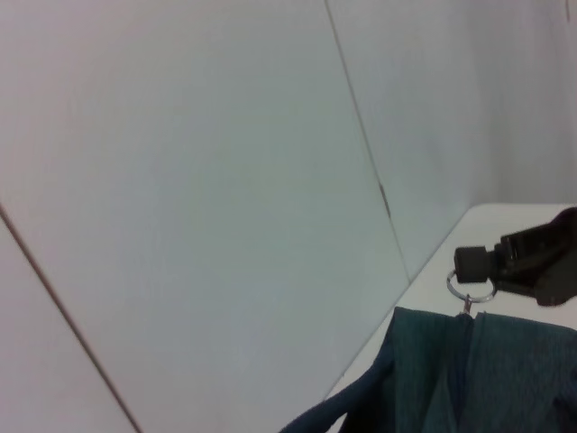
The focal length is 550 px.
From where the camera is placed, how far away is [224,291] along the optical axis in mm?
485

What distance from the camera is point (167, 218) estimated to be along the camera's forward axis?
0.437 meters

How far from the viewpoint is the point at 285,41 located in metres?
0.523

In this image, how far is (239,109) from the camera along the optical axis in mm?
486

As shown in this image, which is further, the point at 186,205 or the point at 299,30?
the point at 299,30

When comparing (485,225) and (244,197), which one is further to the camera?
(485,225)

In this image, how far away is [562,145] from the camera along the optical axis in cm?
112.8

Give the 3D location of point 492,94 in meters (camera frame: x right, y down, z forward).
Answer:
(0.330, -0.197, 0.872)

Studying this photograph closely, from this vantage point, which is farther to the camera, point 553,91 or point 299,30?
point 553,91

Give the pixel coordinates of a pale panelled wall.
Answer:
[179,179]

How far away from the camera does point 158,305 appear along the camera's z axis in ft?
1.430

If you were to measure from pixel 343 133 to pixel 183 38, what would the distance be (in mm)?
221

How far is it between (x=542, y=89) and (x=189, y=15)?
2.661ft

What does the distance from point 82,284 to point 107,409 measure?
0.098m

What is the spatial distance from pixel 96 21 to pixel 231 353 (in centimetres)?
29.3

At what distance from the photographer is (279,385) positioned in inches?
21.55

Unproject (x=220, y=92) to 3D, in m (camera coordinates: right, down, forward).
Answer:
(-0.053, -0.108, 0.469)

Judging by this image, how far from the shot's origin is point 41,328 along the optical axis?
37.0 centimetres
